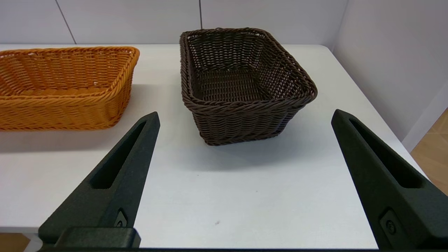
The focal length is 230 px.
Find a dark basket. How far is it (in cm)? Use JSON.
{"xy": [247, 85], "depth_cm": 49.0}
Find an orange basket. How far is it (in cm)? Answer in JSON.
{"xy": [65, 84], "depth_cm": 48.6}
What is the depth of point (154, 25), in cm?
65.4
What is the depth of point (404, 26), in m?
0.403
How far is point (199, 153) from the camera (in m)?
0.351
